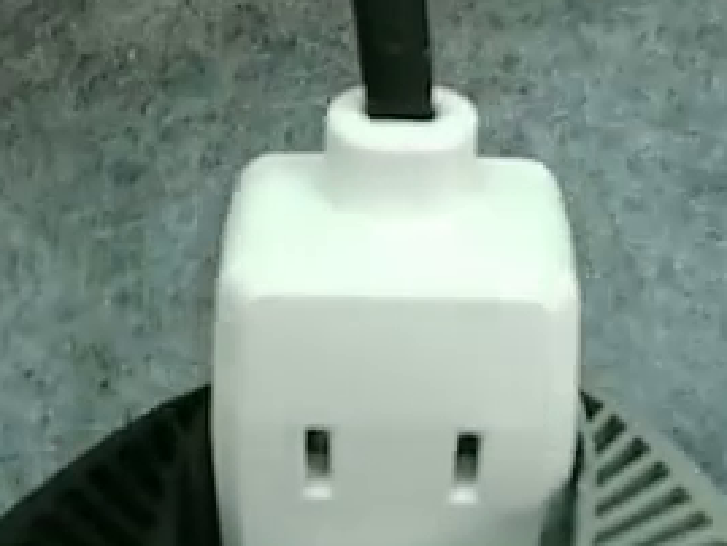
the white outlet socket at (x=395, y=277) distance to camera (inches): 4.1
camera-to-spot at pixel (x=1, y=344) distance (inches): 5.8
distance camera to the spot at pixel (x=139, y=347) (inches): 5.7
